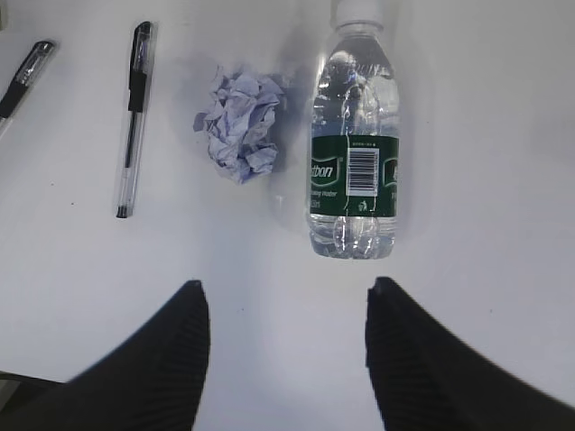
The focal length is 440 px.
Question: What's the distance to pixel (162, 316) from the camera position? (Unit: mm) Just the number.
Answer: 96

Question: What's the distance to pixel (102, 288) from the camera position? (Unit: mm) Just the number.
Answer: 360

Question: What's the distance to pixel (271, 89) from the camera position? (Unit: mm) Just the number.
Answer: 317

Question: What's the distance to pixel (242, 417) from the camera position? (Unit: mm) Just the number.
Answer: 364

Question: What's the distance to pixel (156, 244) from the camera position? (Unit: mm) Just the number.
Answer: 355

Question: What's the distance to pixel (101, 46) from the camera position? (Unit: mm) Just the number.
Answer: 344

